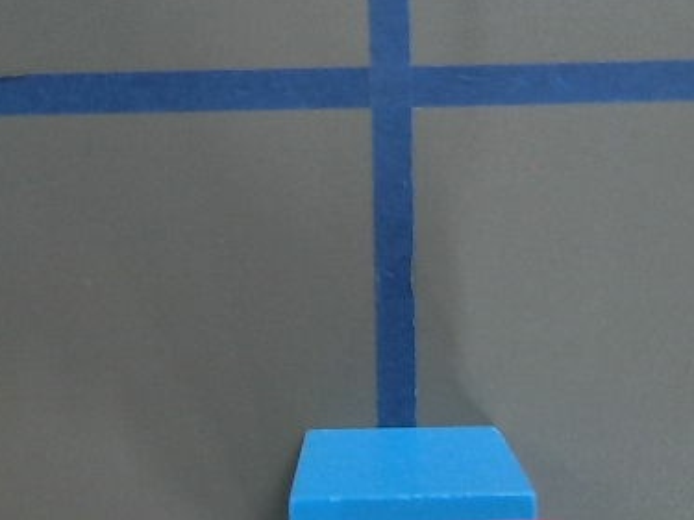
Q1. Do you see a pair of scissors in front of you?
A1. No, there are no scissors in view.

Q2. Measure the straight-line distance from the blue block at [413, 476] to point [58, 235]. Give it in cm. Answer in JSON.
A2. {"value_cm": 10.6}

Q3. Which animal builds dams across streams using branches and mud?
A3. Beavers build dams out of branches and mud.

Q4. How far away from the viewer does the blue block at [413, 476] sit? Give it in cm. Answer in JSON.
A4. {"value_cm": 18.2}

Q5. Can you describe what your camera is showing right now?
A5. I see a grey surface with strips of dark blue tape crossing each other, and a bright blue block-like object at the bottom edge of the view.

